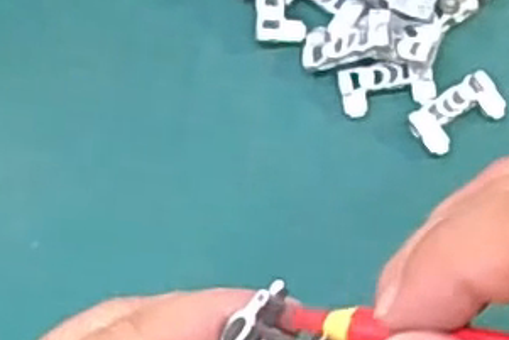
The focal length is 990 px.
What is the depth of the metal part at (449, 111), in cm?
31.7
